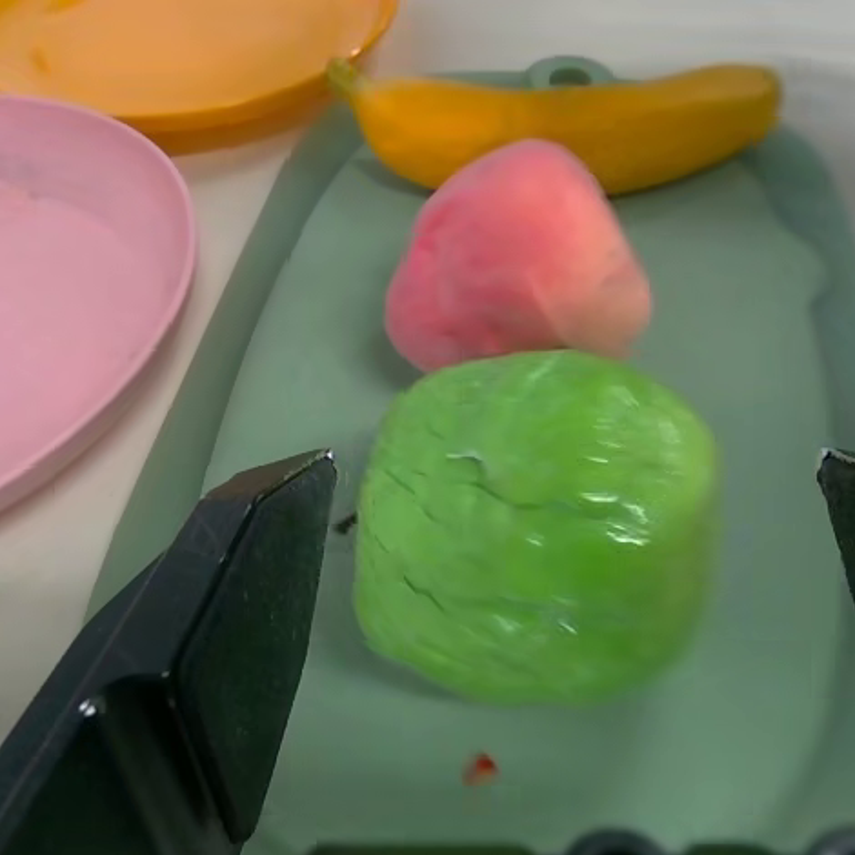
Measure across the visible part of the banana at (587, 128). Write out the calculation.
Real size: about 15.1 cm
Opposite edges: (360, 125), (767, 131)
Size in pixels = sqrt((767 - 360)^2 + (131 - 125)^2) = 407 px
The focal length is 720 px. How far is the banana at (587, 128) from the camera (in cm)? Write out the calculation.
Distance from the camera = focal length * real size / size in pixels = 720 * 15.1 / 407 = 26.7 cm
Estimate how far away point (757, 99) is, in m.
0.263
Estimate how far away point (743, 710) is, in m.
0.156
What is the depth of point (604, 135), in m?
0.240
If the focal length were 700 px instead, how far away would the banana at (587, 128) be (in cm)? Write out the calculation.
Distance from the camera = focal length * real size / size in pixels = 700 * 15.1 / 407 = 26.0 cm
